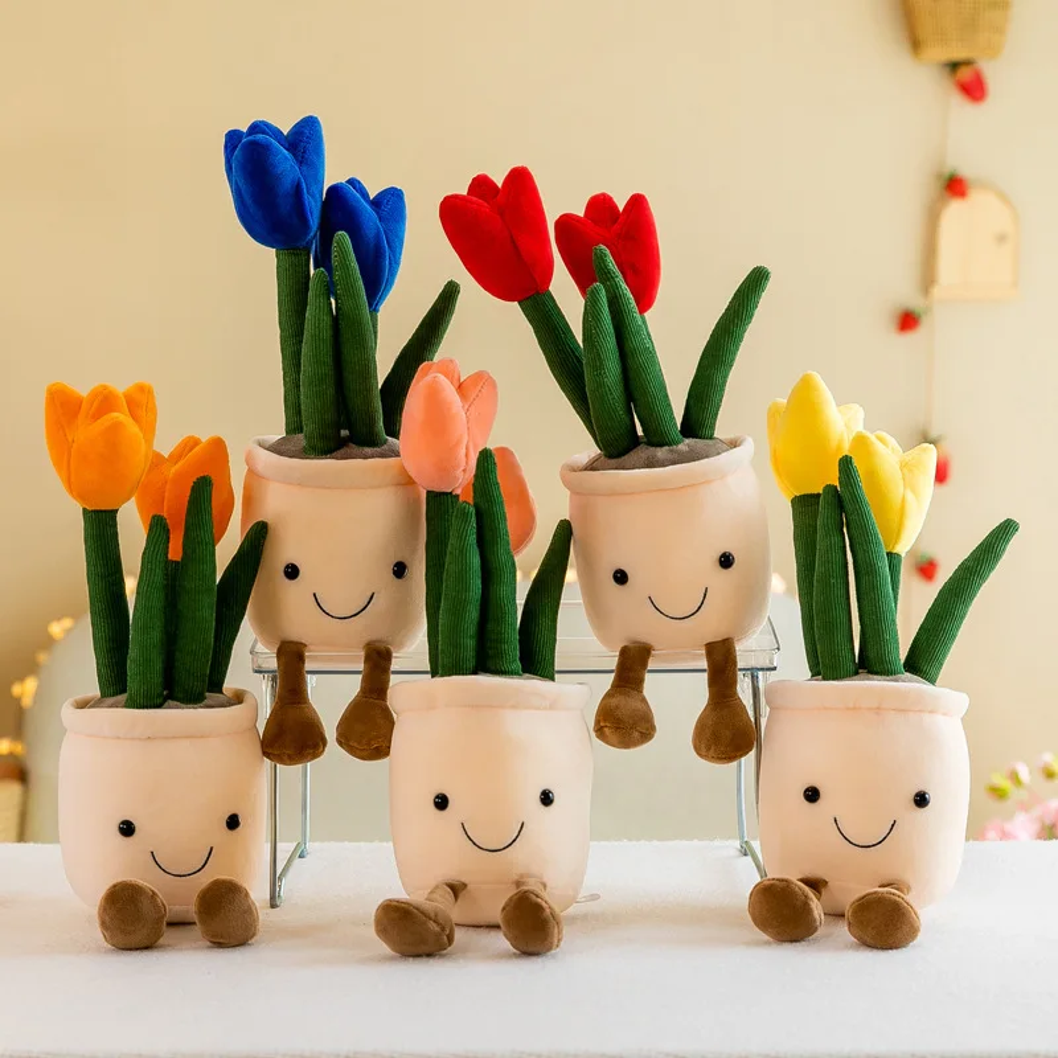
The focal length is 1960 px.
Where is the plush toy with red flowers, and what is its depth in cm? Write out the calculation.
Location: (642, 452)
Opposite edges: (520, 167), (732, 759)
Size in pixels = √((732 − 520)² + (759 − 167)²) = 629 px
Physical size ≈ 34.0 cm
Depth = focal length × physical size ÷ size in pixels = 1960 × 34.0 ÷ 629 = 105.9 cm
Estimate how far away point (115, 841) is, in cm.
102.8
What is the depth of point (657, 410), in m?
1.057
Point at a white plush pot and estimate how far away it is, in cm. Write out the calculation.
Location: (491, 787)
Opposite edges: (483, 676), (496, 922)
Size in pixels = √((496 − 483)² + (922 − 676)²) = 246 px
Physical size ≈ 12.8 cm
Depth = focal length × physical size ÷ size in pixels = 1960 × 12.8 ÷ 246 = 102.0 cm
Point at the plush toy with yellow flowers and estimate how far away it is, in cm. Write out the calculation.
Location: (864, 696)
Opposite edges: (856, 406), (868, 946)
Size in pixels = √((868 − 856)² + (946 − 406)²) = 540 px
Physical size ≈ 28.4 cm
Depth = focal length × physical size ÷ size in pixels = 1960 × 28.4 ÷ 540 = 103.1 cm
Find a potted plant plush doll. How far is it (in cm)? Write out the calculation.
Location: (331, 434)
Opposite edges: (310, 117), (347, 746)
Size in pixels = √((347 − 310)² + (746 − 117)²) = 630 px
Physical size ≈ 34.5 cm
Depth = focal length × physical size ÷ size in pixels = 1960 × 34.5 ÷ 630 = 107.3 cm
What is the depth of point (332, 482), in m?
1.065
